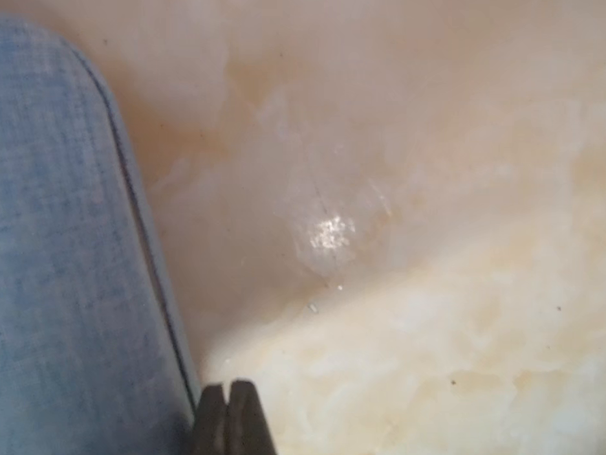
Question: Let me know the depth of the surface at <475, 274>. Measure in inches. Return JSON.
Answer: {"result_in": 5.7}

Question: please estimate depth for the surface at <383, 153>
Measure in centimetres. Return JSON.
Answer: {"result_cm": 12.6}

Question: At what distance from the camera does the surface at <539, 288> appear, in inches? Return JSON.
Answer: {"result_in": 6.0}

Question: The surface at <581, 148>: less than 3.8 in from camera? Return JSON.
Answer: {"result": false}

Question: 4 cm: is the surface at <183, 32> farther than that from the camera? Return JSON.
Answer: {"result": true}

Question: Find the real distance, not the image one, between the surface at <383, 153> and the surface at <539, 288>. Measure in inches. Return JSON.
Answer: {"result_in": 2.6}

